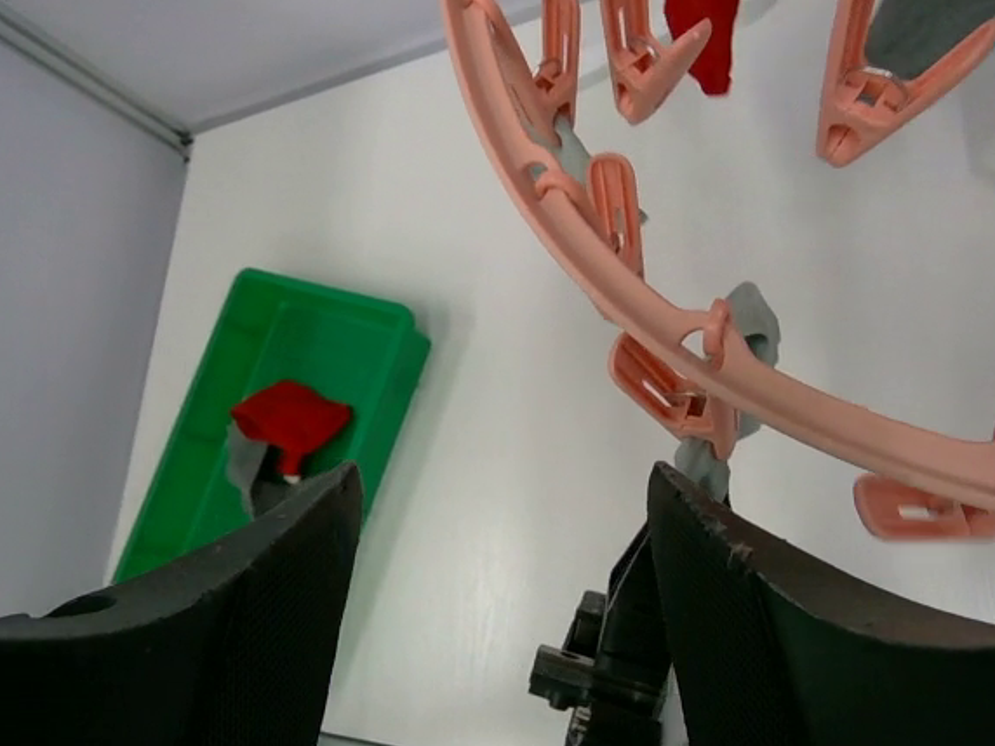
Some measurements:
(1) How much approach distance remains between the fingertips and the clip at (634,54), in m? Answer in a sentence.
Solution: In the gripper's forward direction, the gap from the tips to the clip at (634,54) measures 0.143 m.
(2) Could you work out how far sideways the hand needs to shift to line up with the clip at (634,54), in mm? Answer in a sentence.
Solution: The off-center distance of the clip at (634,54) from the gripper centerline is 41 mm right.
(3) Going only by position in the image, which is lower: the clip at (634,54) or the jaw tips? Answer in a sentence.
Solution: The jaw tips are lower in the image.
